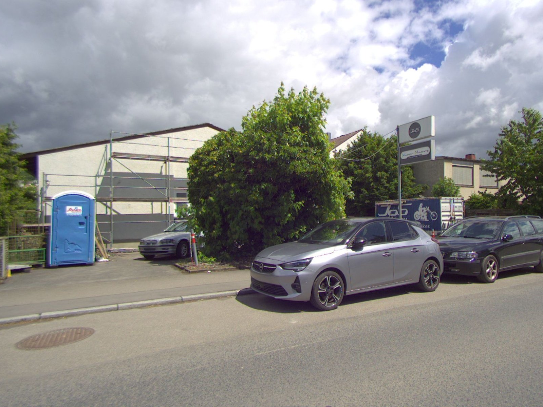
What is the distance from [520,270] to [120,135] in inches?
673

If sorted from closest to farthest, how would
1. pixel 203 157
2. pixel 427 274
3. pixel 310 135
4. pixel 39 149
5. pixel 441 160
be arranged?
pixel 427 274 → pixel 310 135 → pixel 203 157 → pixel 39 149 → pixel 441 160

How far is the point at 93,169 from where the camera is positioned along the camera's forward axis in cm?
1639

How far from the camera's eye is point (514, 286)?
651cm

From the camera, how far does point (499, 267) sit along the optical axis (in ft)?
24.6

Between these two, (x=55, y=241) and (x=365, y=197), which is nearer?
(x=55, y=241)

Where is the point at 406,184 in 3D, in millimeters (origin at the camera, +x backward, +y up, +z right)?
(-27873, 1538, 11536)

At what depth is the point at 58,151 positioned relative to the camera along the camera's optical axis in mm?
15779

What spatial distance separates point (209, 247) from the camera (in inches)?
387

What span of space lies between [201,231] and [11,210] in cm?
585

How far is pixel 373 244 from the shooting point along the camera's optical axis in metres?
5.82

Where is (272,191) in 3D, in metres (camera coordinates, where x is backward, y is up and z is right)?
(-9.51, 0.32, 0.04)

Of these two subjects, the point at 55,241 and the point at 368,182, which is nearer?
the point at 55,241

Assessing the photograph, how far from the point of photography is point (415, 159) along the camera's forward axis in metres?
12.9

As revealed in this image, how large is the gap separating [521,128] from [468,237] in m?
15.1

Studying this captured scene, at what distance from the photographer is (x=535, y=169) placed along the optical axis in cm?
1748

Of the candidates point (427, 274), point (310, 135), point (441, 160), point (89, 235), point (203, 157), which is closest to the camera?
point (427, 274)

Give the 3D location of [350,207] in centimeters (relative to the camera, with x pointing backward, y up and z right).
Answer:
(-3029, -38, 727)

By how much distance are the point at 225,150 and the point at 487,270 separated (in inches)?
290

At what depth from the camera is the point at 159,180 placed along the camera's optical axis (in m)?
17.7

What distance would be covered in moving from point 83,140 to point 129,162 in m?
2.10

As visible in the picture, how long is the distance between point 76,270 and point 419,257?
8.64 m

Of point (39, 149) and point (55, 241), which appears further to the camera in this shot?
point (39, 149)
